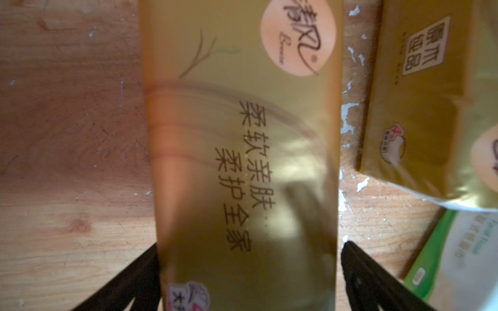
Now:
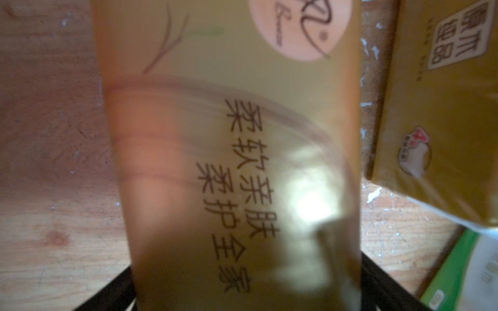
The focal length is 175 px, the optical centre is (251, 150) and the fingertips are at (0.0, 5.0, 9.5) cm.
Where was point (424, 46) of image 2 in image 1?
[400, 55]
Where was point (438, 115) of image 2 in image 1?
[410, 113]
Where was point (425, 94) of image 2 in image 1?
[400, 95]
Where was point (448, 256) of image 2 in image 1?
[428, 239]
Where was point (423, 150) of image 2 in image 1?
[399, 142]
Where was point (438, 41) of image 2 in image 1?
[410, 51]
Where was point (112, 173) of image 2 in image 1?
[132, 166]
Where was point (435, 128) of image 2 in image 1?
[408, 123]
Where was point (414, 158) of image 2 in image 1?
[392, 149]
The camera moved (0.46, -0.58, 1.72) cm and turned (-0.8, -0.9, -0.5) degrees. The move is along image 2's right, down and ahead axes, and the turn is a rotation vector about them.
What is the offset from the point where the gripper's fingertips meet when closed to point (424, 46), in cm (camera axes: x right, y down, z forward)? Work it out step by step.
Same point in image 1: (400, 55)
Lens distortion: small
With the camera's turn undone = (400, 55) rotated by (0.8, 0.9, 0.5) degrees = (407, 52)
Disparity in x = 407 - 424 = -17 px
Pixels from centre = 407 - 251 = 156 px
Depth = (focal length * move right - pixels from centre * move ahead) / disparity = (175 * 0.46 - 156 * 1.72) / (-17) = (80.5 - 268.32) / (-17) = -187.82 / (-17) = 11.0 cm
Right of the camera ~ 11.0 cm
Down from the camera ~ -6.2 cm
Offset = (right, down, depth) - fingertips = (11.0, -6.2, 11.0) - (0.0, 5.0, 9.5) = (11.0, -11.2, 1.5) cm
Would closing now pinch that exact spot? no
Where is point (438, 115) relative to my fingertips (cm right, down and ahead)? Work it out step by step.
Same point in image 1: (410, 113)
Lens distortion: small
With the camera's turn undone = (410, 113) rotated by (0.8, 0.9, 0.5) degrees = (416, 111)
Disparity in x = 416 - 438 = -22 px
Pixels from centre = 416 - 251 = 165 px
Depth = (focal length * move right - pixels from centre * move ahead) / disparity = (175 * 0.46 - 165 * 1.72) / (-22) = (80.5 - 283.8) / (-22) = -203.3 / (-22) = 9.2 cm
Right of the camera = (x - centre x) * depth / focal length = (438 - 251) * 9.2 / 175 = 9.8 cm
Down from the camera = (y - centre y) * depth / focal length = (115 - 150) * 9.2 / 175 = -1.8 cm
Offset = (right, down, depth) - fingertips = (9.8, -1.8, 9.2) - (0.0, 5.0, 9.5) = (9.8, -6.8, -0.3) cm
Would closing now pinch that exact spot? no
